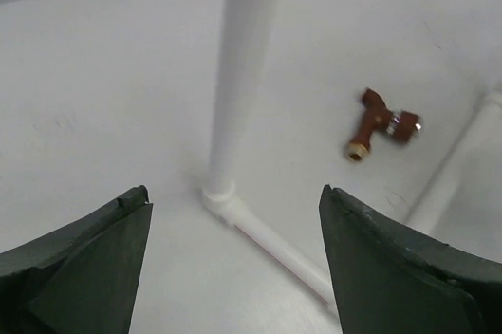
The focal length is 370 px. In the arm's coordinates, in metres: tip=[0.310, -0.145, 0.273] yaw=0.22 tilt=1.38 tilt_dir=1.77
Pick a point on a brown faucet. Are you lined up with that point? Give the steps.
Brown faucet: pixel (402, 125)
Going straight down, the gripper lands at: (216, 291)
Offset right in the image: about 0.223 m
Offset up in the image: about 0.191 m
Image right, in the arm's axes = (cos(yaw), sin(yaw)) = (cos(0.22), sin(0.22)) = (0.976, 0.218)
Image up, in the arm's axes = (-sin(yaw), cos(yaw)) = (-0.218, 0.976)
Move = offset right * image right + offset up * image up = 0.223 * (0.976, 0.218) + 0.191 * (-0.218, 0.976) = (0.176, 0.235) m
New position = tip + move = (0.310, -0.145) + (0.176, 0.235) = (0.486, 0.090) m
Distance to move = sqrt(0.176^2 + 0.235^2) = 0.294 m
Lined up (within 0.02 m)? 0.294 >= 0.02, so no
